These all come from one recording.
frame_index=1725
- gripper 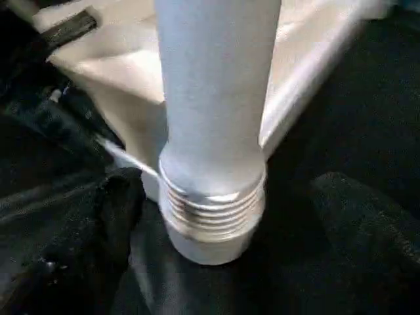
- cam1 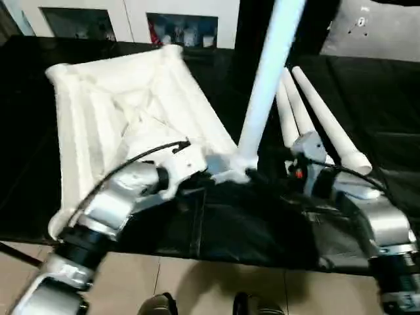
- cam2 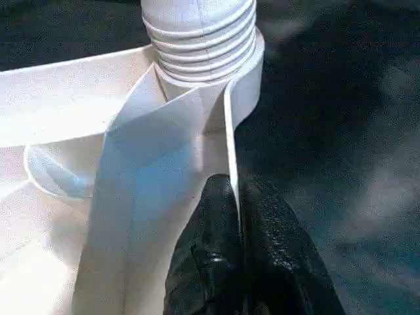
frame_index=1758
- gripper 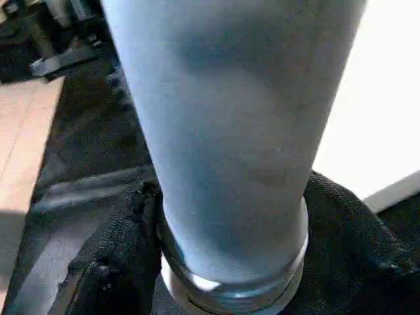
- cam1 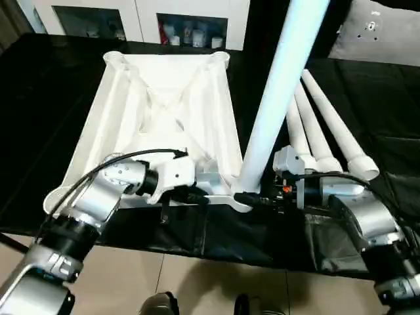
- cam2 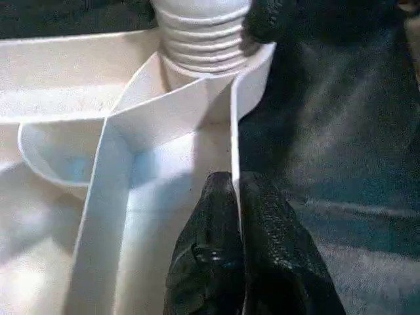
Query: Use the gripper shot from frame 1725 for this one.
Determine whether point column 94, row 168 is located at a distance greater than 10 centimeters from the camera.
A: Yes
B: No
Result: A
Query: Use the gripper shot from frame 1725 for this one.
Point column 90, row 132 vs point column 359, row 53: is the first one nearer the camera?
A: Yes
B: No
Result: A
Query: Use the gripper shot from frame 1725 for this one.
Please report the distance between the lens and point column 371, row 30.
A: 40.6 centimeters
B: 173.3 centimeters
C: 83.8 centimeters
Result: A
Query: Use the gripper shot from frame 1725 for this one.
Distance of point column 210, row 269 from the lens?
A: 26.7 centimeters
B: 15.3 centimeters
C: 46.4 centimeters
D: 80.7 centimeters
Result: B
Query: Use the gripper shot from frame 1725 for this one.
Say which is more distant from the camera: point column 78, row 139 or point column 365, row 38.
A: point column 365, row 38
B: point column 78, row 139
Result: A
